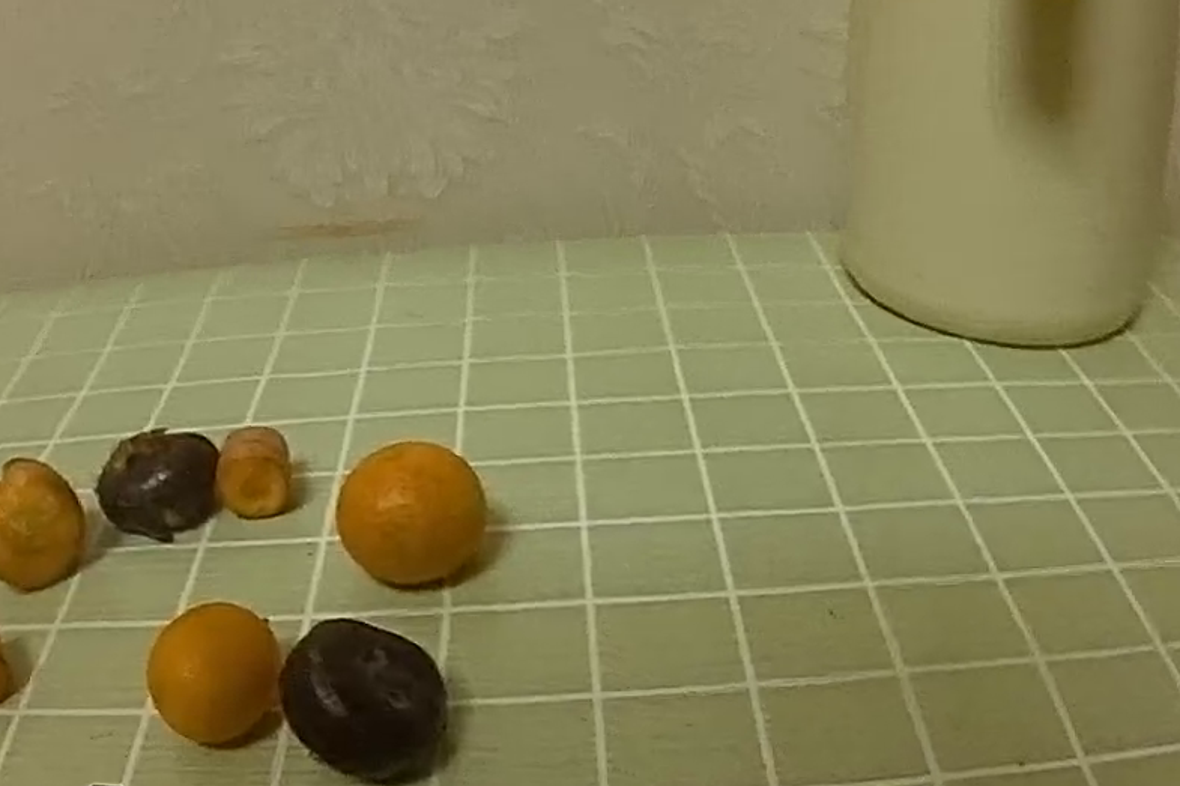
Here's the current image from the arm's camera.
**Question:** How far should the jaws open to grab the small orange located at (411, 510), in centimetres? Number only.
**Answer:** 4

**Question:** What's the minimum gripper opening that fits around the dark fruit located at (361, 693), in centimetres? Number only.
**Answer:** 4

**Question:** Looking at this photo, what's the depth of the dark fruit located at (361, 693), in centimetres? Number only.
**Answer:** 24

**Question:** Looking at this photo, what's the depth of the small orange located at (411, 510), in centimetres? Number only.
**Answer:** 29

